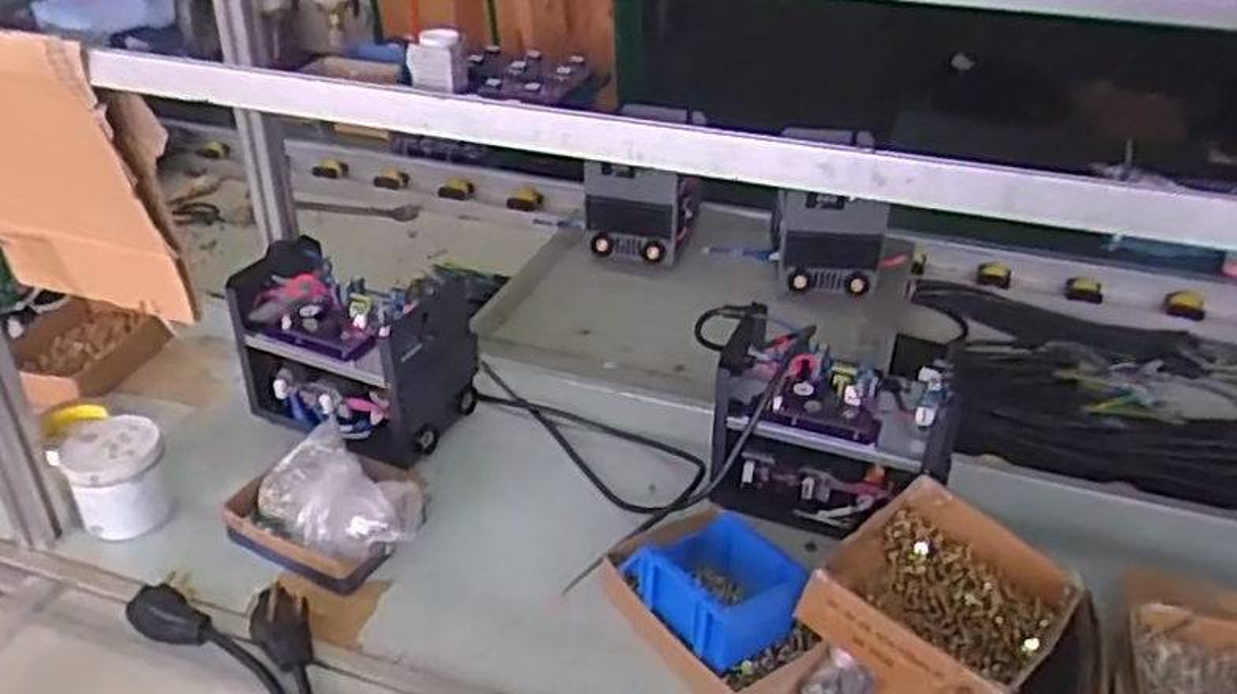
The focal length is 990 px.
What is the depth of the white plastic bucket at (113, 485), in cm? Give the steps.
Edge pixels: (114, 415), (113, 541)
True span ≈ 13.4 cm
Span in pixels = √((114 - 113)² + (541 - 415)²) = 126 px
Depth = focal length · true span / span in pixels = 990 · 13.4 / 126 = 105.3 cm
